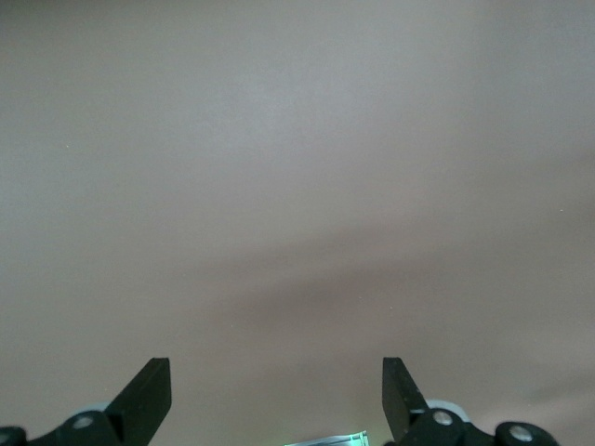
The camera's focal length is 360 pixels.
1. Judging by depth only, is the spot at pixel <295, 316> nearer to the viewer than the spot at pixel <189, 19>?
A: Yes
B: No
B
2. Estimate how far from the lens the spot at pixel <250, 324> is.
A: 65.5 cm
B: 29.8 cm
A
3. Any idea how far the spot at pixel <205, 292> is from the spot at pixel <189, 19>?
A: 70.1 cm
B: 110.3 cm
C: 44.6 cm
C
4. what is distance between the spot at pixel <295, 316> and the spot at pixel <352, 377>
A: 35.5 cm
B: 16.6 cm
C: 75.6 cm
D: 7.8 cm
B
